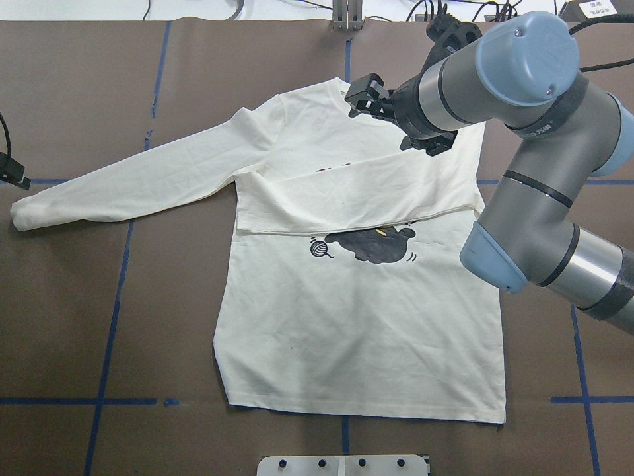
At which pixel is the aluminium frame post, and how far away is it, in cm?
(347, 14), 99.0 cm
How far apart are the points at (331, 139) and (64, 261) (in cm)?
54.1
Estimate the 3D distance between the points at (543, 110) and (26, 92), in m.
1.044
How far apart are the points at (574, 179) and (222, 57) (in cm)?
82.4
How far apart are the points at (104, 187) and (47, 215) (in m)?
0.107
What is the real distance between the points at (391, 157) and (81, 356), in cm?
65.3
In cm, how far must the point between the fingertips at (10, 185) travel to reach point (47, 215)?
9.2
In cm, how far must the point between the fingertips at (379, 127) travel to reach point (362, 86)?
10.6
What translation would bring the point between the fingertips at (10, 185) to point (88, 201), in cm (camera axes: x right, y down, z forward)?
12.5, 2.6, 3.3
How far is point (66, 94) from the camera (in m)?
0.969
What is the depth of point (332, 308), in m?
0.809
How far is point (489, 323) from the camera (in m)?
0.799
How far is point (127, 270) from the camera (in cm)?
82.8
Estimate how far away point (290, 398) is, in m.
0.748
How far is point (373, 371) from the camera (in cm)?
77.0
